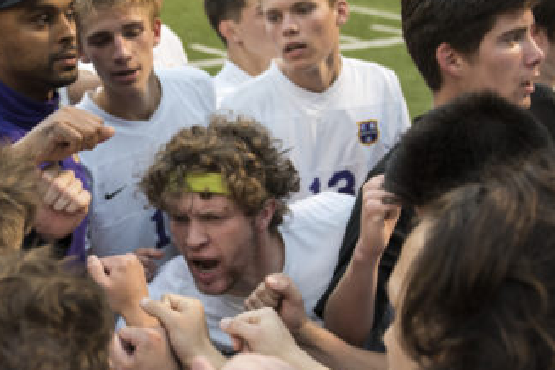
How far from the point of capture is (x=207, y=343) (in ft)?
7.51

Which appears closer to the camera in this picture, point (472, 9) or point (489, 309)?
point (489, 309)

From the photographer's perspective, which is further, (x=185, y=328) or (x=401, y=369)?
(x=185, y=328)

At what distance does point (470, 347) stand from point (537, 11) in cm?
406

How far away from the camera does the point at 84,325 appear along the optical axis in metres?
1.50

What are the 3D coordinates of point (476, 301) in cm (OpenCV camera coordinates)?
(29, 17, 146)

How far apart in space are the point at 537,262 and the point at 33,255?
79cm

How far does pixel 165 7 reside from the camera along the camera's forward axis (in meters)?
14.8

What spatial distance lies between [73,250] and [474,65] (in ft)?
5.66

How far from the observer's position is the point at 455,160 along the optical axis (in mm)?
2721

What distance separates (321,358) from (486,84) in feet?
4.80

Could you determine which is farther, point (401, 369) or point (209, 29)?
point (209, 29)

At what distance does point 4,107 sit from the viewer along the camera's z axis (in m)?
3.61

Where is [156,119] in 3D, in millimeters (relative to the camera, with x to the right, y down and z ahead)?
(-533, -289, 4259)

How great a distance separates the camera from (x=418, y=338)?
1535 millimetres

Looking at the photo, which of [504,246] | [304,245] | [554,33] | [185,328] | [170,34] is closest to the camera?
[504,246]

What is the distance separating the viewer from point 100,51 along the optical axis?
4.14m

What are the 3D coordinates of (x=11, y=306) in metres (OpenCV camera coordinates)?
(-0.40, 0.18, 1.43)

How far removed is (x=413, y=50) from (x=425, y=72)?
0.11 metres

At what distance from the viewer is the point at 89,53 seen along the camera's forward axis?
4.20 m

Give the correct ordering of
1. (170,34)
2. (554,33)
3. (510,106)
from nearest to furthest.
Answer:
(510,106)
(554,33)
(170,34)

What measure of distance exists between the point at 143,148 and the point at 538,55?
1648 millimetres

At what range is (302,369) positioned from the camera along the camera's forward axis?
2583mm
